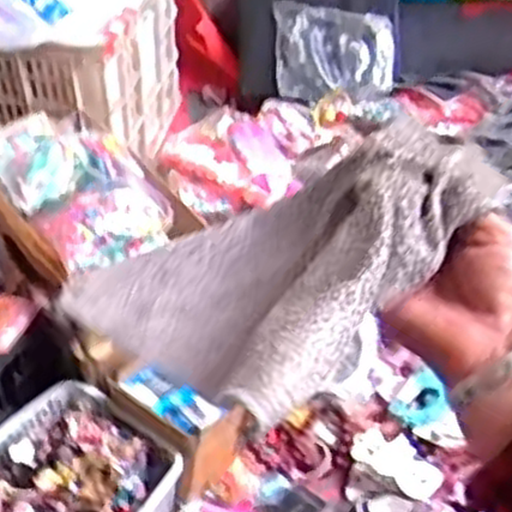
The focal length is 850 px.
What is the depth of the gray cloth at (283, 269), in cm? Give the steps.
Endpoints: (138, 362), (503, 177)
Real span ~ 21.6 cm
Span in the image = sqrt((503 - 138)**2 + (362 - 177)**2) = 409 px
Depth = focal length * real span / span in the image = 850 * 21.6 / 409 = 44.9 cm
